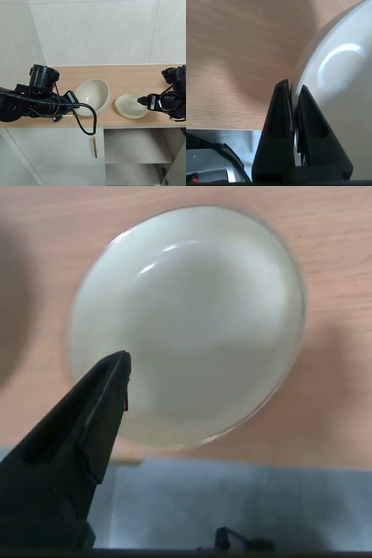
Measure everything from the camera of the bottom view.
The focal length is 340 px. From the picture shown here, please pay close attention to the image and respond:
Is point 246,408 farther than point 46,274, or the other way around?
point 46,274

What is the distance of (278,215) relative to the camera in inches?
8.69

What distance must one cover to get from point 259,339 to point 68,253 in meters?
0.178

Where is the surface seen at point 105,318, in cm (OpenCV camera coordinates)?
(-5.3, -3.6, 24.0)

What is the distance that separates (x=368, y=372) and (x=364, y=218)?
0.102 metres

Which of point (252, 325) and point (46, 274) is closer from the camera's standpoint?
point (252, 325)

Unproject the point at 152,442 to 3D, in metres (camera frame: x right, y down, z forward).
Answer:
(-0.017, 0.039, 0.190)

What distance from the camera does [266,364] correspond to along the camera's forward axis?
0.185 metres

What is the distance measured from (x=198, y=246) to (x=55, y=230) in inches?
5.34

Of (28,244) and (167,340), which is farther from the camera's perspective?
(28,244)

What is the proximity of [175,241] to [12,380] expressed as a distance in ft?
0.506

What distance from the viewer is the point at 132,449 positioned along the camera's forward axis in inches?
8.06

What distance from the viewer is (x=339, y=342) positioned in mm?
176

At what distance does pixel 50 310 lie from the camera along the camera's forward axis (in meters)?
0.271

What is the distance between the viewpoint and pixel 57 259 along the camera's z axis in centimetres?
28.5

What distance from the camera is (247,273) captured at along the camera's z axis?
8.32 inches

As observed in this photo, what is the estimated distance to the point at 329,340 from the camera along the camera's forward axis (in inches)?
7.04

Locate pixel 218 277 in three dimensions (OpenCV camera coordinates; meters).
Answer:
(0.022, -0.061, 0.219)

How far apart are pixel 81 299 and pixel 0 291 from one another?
10.2 centimetres

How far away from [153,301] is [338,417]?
5.46 inches

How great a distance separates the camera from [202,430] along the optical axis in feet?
0.617
